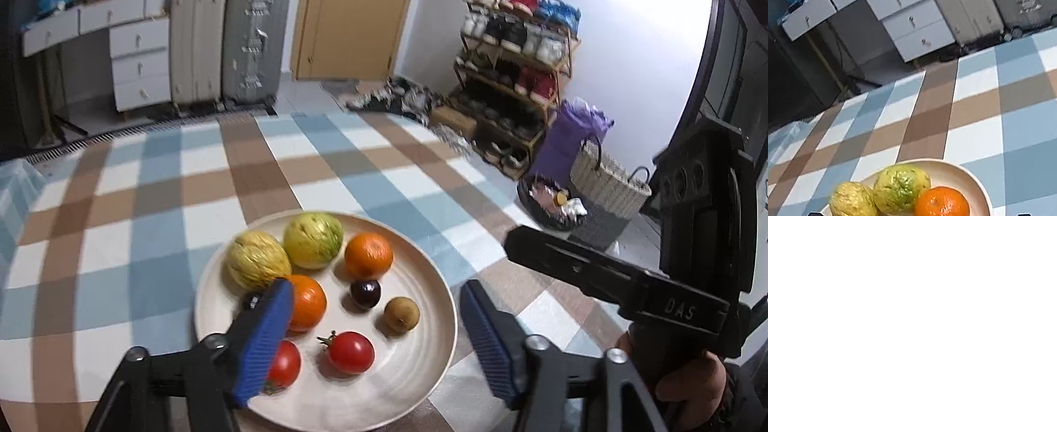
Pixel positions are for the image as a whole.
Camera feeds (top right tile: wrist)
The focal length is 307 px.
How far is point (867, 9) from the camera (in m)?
2.086
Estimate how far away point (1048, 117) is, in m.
0.291
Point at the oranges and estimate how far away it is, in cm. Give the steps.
Pixel: (942, 212)
Edge pixels: (914, 214), (970, 214)
Size in pixels = 970 - 914 = 56 px
Physical size ~ 4.2 cm
Distance = focal length * physical size / size in pixels = 307 * 4.2 / 56 = 23.0 cm
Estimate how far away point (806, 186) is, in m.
0.430
